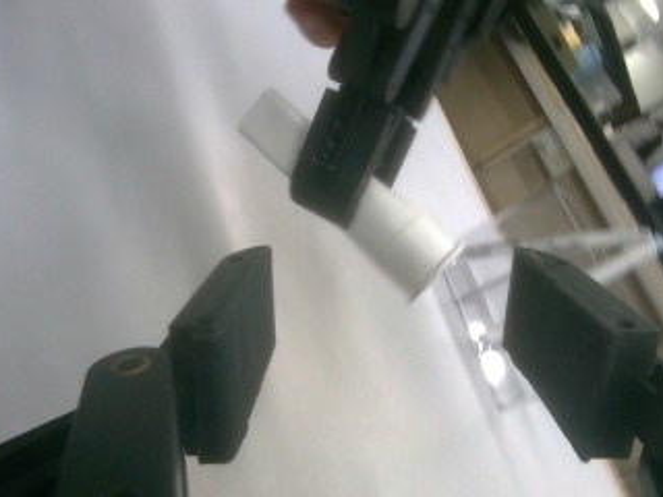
### Range to the tube at (398, 241)?
0.144 m

### I want to know how far the point at (32, 172) is from the camera.
0.149 m

### From the viewpoint of this shot, is the point at (179, 272) under 0.4 m away? Return a boolean.
true

### please estimate depth for the point at (305, 137)
0.151 m

